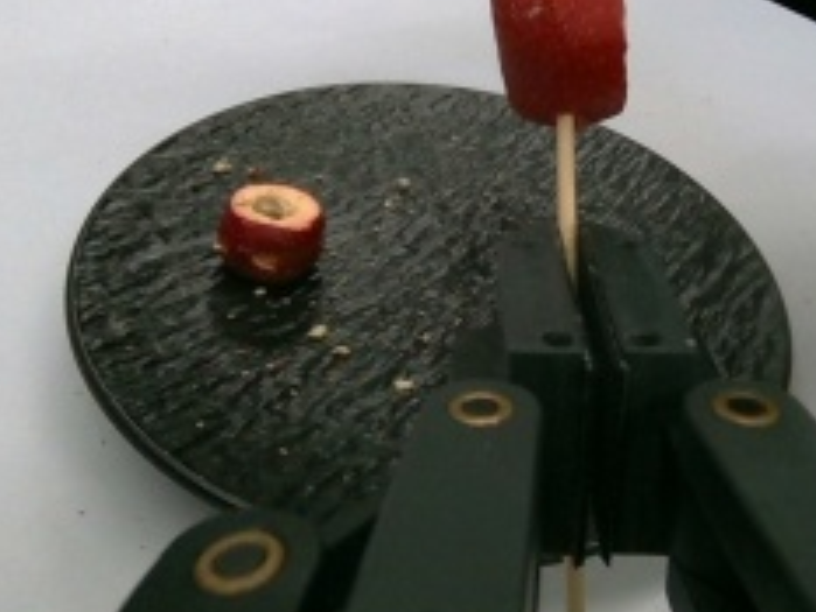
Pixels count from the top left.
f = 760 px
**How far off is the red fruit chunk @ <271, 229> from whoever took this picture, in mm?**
about 212 millimeters

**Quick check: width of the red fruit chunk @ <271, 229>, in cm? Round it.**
about 3 centimeters

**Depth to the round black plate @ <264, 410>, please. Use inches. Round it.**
about 7 inches

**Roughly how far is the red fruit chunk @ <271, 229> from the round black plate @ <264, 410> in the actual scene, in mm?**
about 54 millimeters

